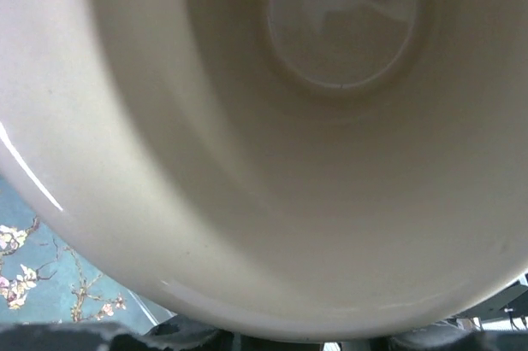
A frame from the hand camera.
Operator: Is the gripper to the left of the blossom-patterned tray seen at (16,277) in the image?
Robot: No
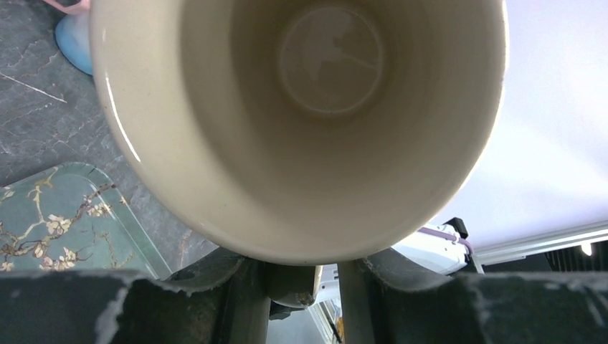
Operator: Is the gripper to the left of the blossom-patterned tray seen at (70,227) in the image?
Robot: No
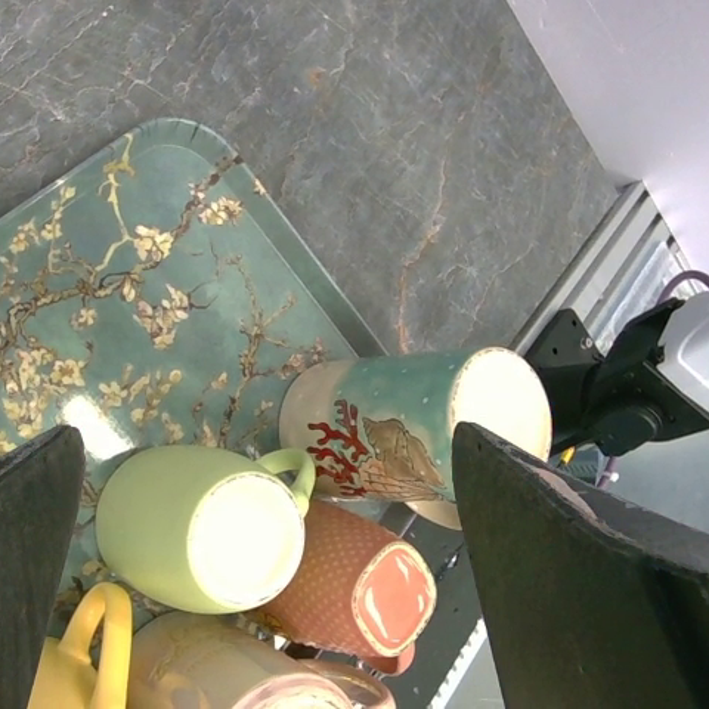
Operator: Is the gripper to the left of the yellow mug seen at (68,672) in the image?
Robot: No
